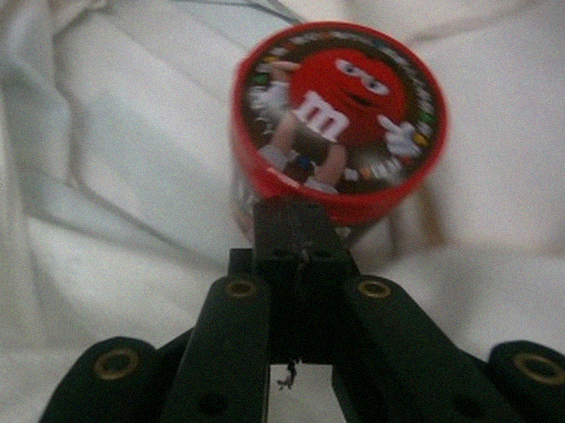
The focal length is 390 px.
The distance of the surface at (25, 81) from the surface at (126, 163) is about 5.3 cm.
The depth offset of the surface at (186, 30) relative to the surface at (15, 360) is 7.2 cm.
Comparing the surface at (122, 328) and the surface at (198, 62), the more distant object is the surface at (198, 62).
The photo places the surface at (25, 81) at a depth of 15.1 cm.
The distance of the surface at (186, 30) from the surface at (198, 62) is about 2.4 cm.
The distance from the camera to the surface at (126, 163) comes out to 17.8 cm.
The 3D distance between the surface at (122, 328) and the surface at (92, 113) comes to 11.0 cm.
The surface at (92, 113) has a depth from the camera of 18.5 cm.
